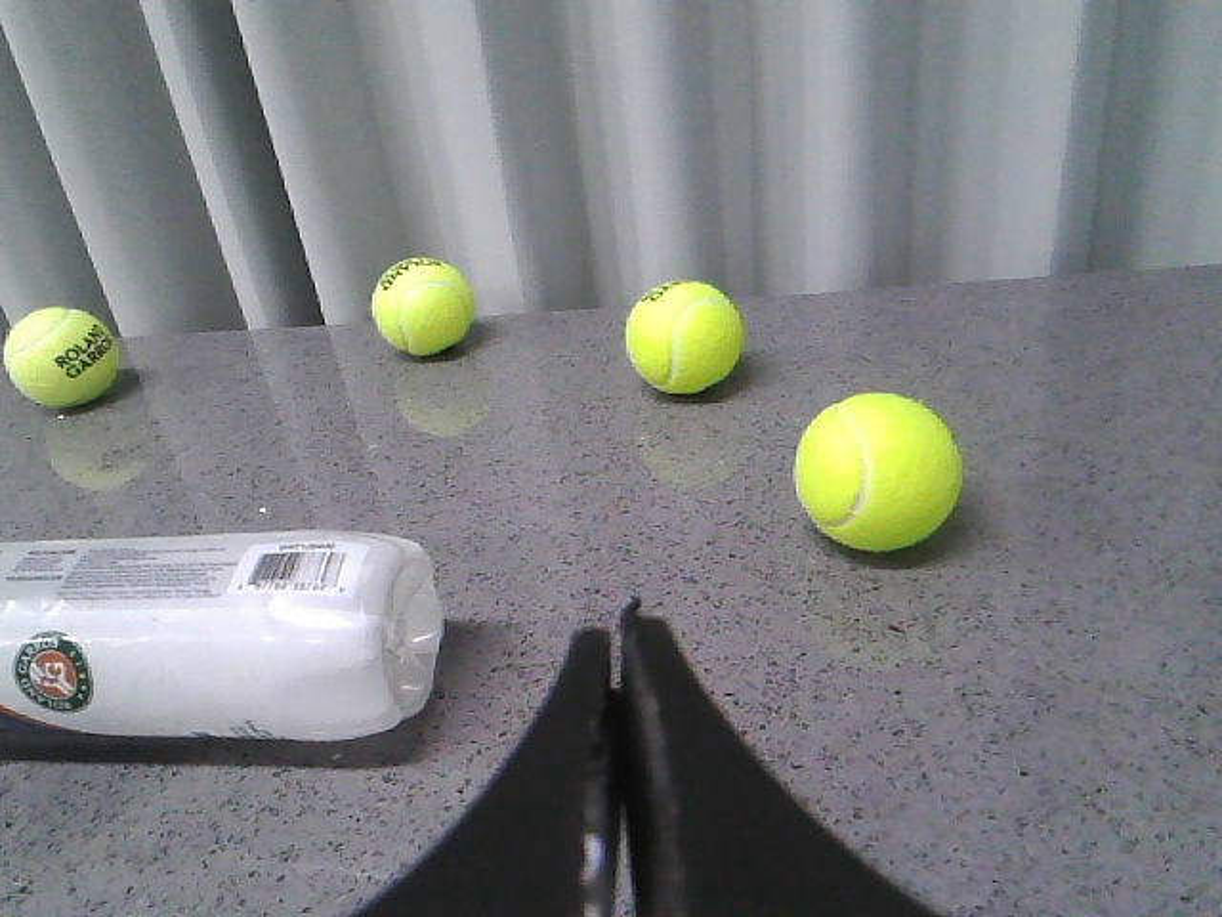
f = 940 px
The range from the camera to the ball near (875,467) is 368 millimetres.
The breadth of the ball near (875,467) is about 65 millimetres.
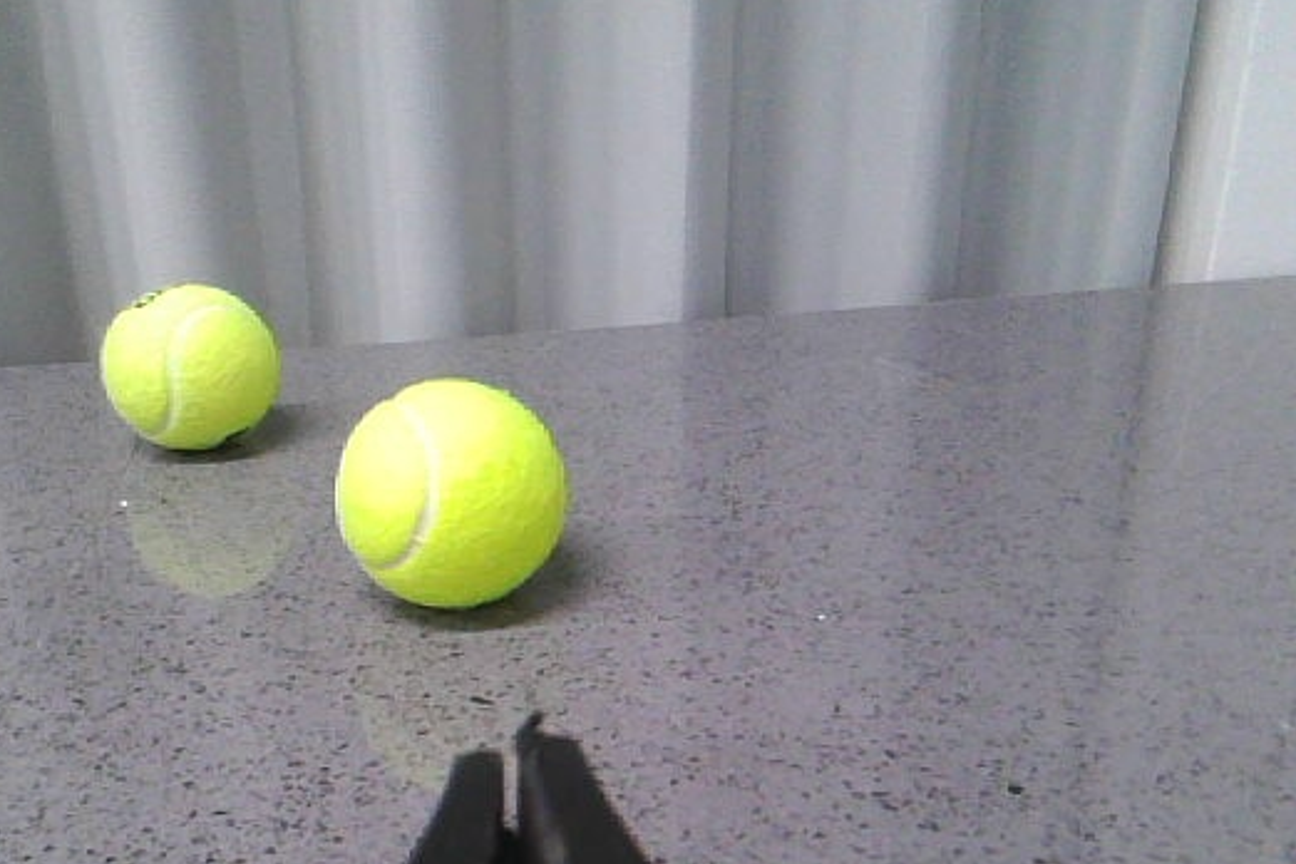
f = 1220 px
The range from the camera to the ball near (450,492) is 324 millimetres.
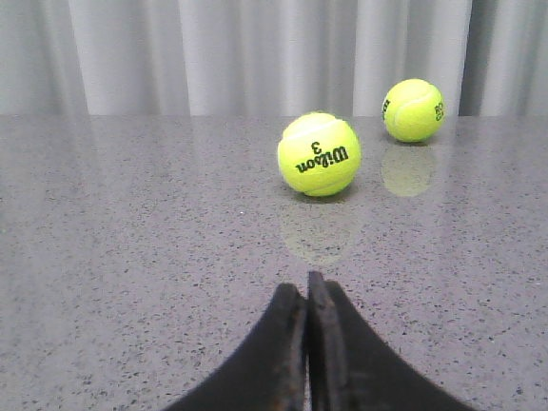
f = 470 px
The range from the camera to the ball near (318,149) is 357 millimetres.
